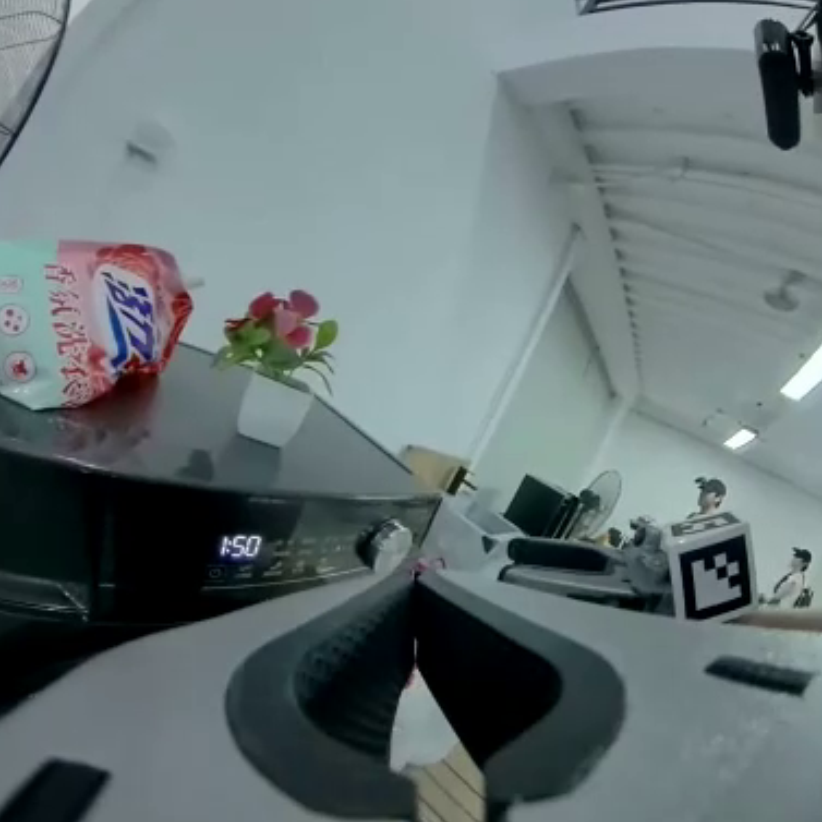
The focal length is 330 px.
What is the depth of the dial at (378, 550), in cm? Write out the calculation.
Real span ≈ 6.2 cm
Opposite edges: (364, 565), (403, 526)
Span in pixels = √((403 − 364)² + (565 − 526)²) = 55 px
Depth = focal length × real span ÷ span in pixels = 330 × 6.2 ÷ 55 = 37.2 cm
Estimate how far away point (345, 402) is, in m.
1.272
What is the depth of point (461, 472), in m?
1.942
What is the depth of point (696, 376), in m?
3.267
